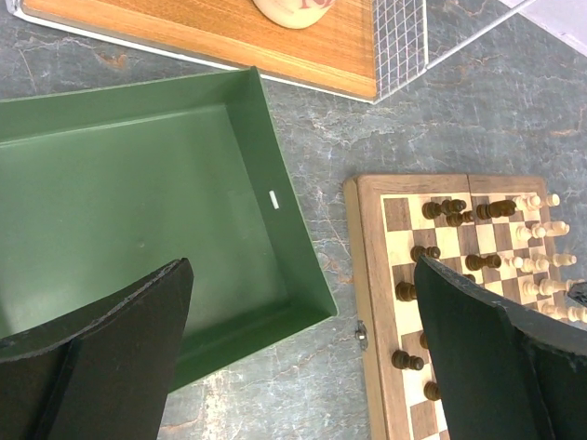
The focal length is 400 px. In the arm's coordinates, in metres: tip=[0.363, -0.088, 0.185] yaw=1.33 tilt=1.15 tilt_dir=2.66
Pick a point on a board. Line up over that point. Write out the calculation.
Board: pixel (390, 228)
Spot straight below the gripper: (194, 286)
Error right in the image ~ 0.166 m
Error up in the image ~ 0.054 m
Image right, in the arm's axes = (cos(yaw), sin(yaw)) = (cos(1.33), sin(1.33)) = (0.238, 0.971)
Image up, in the arm's axes = (-sin(yaw), cos(yaw)) = (-0.971, 0.238)
Move = error right * image right + error up * image up = 0.166 * (0.238, 0.971) + 0.054 * (-0.971, 0.238) = (-0.013, 0.174) m
Target = tip + move = (0.363, -0.088) + (-0.013, 0.174) = (0.350, 0.086) m
Length of the move = sqrt((-0.013)**2 + 0.174**2) = 0.174 m
Lined up before the move (within 0.02 m)? 0.174 >= 0.02, so no
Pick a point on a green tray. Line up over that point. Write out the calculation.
Green tray: pixel (75, 188)
Spot straight below the gripper: (194, 286)
Error right in the image ~ -0.084 m
Error up in the image ~ 0.063 m
Image right, in the arm's axes = (cos(yaw), sin(yaw)) = (cos(1.33), sin(1.33)) = (0.238, 0.971)
Image up, in the arm's axes = (-sin(yaw), cos(yaw)) = (-0.971, 0.238)
Move = error right * image right + error up * image up = -0.084 * (0.238, 0.971) + 0.063 * (-0.971, 0.238) = (-0.081, -0.067) m
Target = tip + move = (0.363, -0.088) + (-0.081, -0.067) = (0.282, -0.155) m
Length of the move = sqrt((-0.081)**2 + (-0.067)**2) = 0.105 m
Lined up before the move (within 0.02 m)? 0.105 >= 0.02, so no
